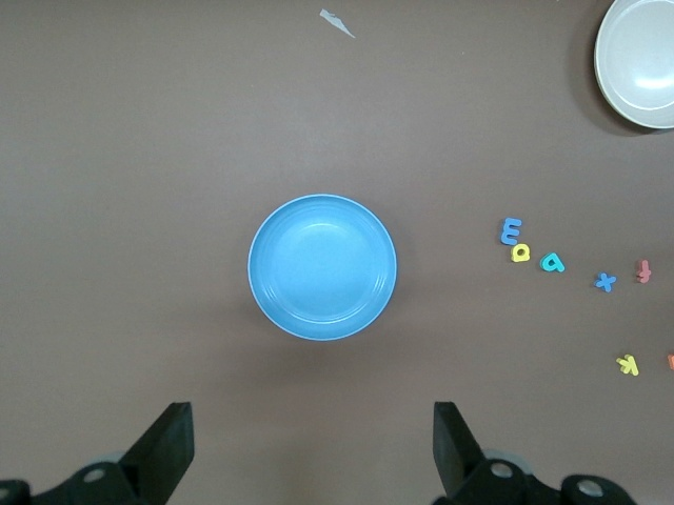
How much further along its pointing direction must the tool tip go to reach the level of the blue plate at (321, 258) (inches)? 15.7
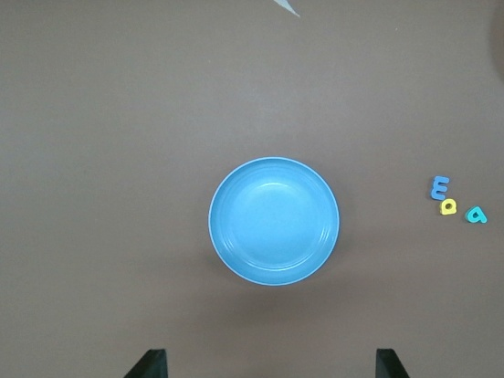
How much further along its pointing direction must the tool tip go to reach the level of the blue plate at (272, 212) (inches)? 15.5
